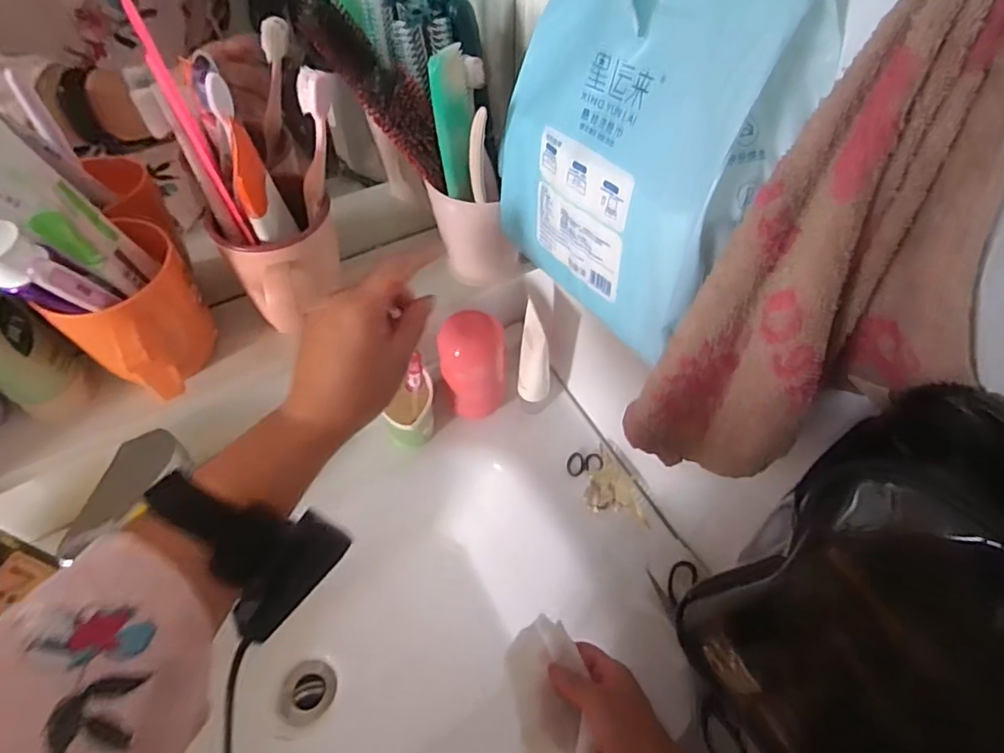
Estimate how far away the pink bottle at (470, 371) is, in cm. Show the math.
Opposite edges: (471, 310), (470, 419)
Physical span ≈ 12.7 cm
Span in pixels = √((471 − 470)² + (419 − 310)²) = 109 px
Focal length ≈ 590 px
Depth = focal length × physical span / span in pixels = 590 × 12.7 / 109 = 68.7 cm
